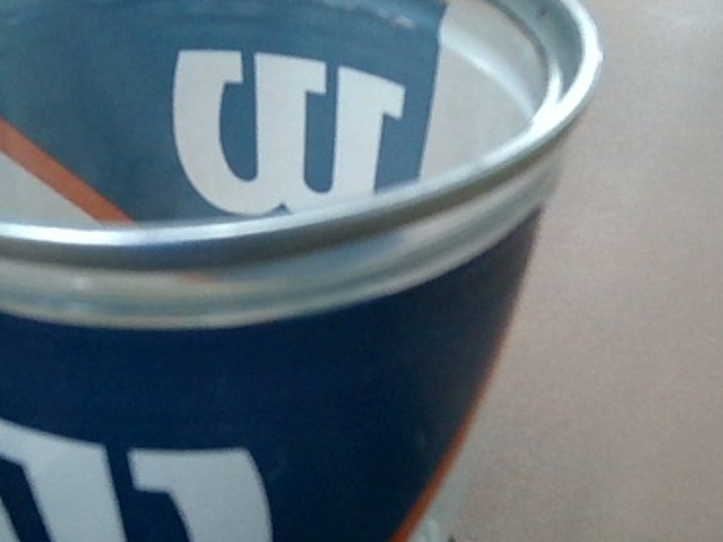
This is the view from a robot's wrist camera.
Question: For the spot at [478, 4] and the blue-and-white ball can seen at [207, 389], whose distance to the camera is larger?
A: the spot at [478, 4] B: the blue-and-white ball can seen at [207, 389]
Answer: A

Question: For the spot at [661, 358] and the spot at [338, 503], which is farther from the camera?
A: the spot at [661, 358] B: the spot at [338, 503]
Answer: A

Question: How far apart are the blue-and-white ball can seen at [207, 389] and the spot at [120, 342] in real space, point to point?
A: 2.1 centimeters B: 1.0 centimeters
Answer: B

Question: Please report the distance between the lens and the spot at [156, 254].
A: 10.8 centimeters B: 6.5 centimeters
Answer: B

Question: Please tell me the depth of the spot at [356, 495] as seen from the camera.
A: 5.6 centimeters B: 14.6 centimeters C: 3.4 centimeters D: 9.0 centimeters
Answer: D

